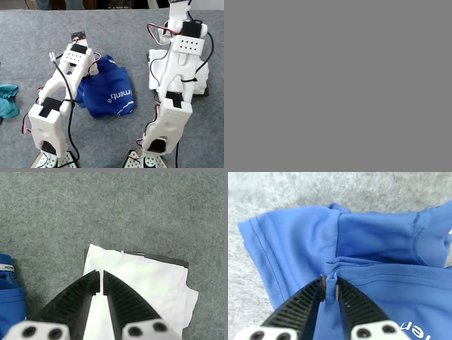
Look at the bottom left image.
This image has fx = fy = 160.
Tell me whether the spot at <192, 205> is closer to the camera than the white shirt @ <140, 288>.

No

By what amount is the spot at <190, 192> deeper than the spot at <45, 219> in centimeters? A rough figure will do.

Roughly 4 centimeters

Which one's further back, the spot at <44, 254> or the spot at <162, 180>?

The spot at <162, 180>

